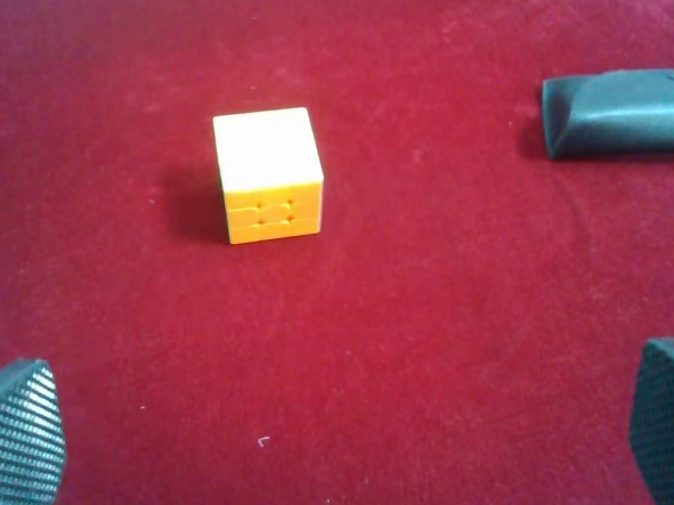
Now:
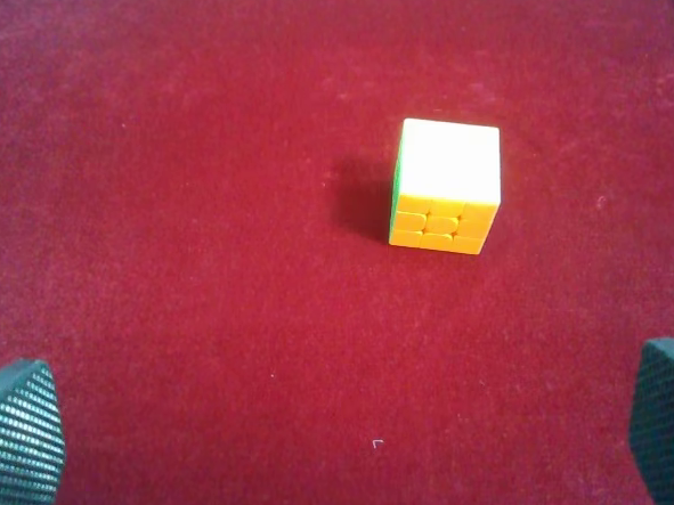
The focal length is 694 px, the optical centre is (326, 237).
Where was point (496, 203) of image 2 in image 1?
[320, 180]
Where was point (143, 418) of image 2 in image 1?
hidden
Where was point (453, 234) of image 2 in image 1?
[289, 218]
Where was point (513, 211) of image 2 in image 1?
[341, 183]
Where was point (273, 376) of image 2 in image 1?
[143, 407]
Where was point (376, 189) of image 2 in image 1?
[206, 193]
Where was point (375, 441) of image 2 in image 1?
[261, 440]
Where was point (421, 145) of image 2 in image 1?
[235, 140]
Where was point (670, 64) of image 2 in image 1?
[450, 13]
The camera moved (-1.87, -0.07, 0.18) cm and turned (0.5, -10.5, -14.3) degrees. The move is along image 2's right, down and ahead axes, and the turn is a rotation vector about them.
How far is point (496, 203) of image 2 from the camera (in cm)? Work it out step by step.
Same point in image 1: (320, 180)
Lens distortion: small
Corrected for the turn = (320, 180) rotated by (-0.5, 10.5, 14.3) degrees = (461, 201)
Shift in x = 461 - 496 = -35 px
Pixels from centre = 461 - 326 = 135 px
Depth = (focal length × move right - pixels from centre × move ahead) / shift = (694 × (-1.87) - 135 × 0.18) / (-35) = (-1297.78 - 24.3) / (-35) = -1322.08 / (-35) = 37.8 cm
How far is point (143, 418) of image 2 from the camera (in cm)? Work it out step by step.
Same point in image 1: hidden, so can't triangulate
Depth ≈ 36.4 cm
